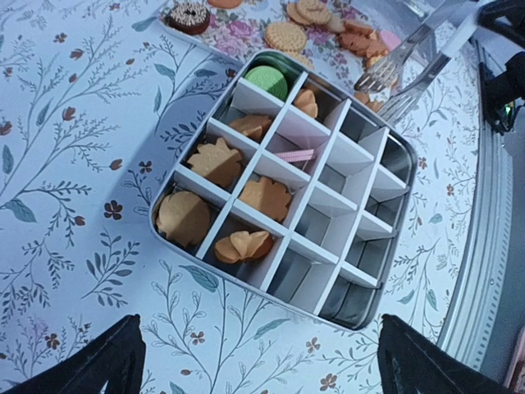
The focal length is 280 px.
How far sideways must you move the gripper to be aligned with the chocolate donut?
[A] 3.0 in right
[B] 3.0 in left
[B] 3.0 in left
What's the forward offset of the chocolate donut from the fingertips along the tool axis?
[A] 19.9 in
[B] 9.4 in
[B] 9.4 in
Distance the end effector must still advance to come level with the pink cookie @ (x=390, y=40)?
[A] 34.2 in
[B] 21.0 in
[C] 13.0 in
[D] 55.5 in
[C] 13.0 in
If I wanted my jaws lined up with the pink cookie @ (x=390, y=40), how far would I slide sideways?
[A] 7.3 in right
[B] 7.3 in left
[A] 7.3 in right
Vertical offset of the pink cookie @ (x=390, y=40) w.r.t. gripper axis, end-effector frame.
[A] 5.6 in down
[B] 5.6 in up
[B] 5.6 in up
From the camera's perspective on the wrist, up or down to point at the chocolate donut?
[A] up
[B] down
[A] up
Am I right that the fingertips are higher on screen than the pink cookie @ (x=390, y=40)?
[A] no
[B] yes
[A] no
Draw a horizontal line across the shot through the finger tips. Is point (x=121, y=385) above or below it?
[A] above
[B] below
[B] below
